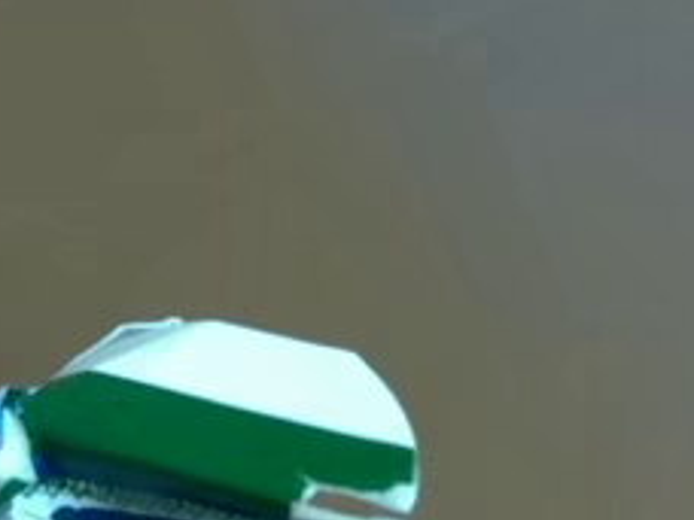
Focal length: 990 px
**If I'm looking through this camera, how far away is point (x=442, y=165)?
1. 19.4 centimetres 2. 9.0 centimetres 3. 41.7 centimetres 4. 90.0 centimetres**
1

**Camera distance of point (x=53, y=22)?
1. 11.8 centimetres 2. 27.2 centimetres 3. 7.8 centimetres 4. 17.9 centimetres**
4

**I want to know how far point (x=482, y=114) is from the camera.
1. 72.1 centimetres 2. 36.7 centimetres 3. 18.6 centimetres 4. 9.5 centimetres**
3

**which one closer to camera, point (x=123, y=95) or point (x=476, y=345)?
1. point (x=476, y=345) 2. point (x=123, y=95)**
2

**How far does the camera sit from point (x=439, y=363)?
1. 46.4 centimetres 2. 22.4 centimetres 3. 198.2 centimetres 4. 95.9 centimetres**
2

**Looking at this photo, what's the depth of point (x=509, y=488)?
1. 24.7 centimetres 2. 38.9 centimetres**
1

